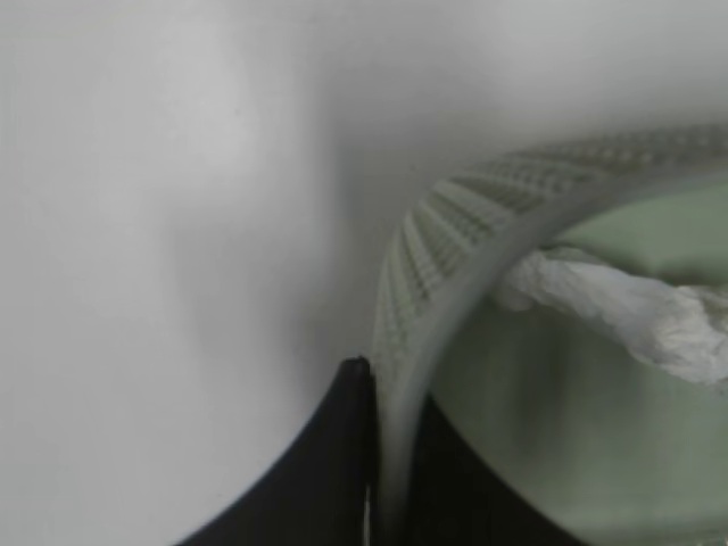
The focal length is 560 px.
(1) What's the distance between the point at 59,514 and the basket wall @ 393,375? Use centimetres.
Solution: 19.1 cm or so.
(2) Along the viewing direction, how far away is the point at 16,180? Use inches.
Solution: Somewhere near 7.2 in.
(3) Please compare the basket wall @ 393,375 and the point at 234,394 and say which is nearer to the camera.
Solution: Should be the basket wall @ 393,375.
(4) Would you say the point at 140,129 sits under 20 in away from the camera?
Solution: yes
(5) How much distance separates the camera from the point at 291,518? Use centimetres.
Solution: The camera is 6.6 cm from the point at 291,518.
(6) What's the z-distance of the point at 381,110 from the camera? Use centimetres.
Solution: Approximately 18.9 cm.
